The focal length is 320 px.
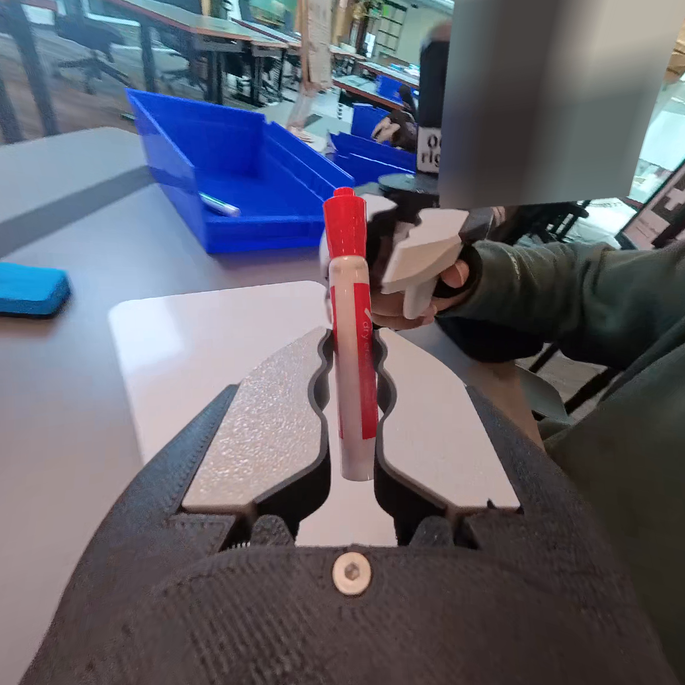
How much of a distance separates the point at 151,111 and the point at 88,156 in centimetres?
12.7

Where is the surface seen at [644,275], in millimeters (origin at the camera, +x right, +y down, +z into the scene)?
(317, -69, 328)

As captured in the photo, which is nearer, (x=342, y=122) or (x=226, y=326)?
(x=226, y=326)

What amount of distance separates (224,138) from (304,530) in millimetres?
630

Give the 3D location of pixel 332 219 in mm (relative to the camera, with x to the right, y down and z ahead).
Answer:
(-4, -51, 136)

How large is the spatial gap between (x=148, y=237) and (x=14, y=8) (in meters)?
0.485

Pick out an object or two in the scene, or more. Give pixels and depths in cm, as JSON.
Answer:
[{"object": "blue eraser", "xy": [19, 288], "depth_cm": 27.2}, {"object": "blue bin", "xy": [236, 187], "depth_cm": 58.6}, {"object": "whiteboard", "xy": [203, 344], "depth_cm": 30.4}, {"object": "red marker", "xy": [354, 369], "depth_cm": 13.4}, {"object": "grey table", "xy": [54, 427], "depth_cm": 22.0}]

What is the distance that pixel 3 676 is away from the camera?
0.139 m

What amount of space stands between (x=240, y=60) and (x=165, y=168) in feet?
13.944

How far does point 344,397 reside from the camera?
13.7cm

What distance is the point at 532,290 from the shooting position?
36.5cm

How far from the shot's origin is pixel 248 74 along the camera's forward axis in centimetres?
395.1

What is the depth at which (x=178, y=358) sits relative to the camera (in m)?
0.285

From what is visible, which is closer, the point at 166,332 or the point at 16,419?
the point at 16,419

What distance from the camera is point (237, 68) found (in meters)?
3.632

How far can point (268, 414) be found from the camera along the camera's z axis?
0.085 m

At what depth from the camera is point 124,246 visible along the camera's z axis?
1.260 ft

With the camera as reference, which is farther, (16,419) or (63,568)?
(16,419)
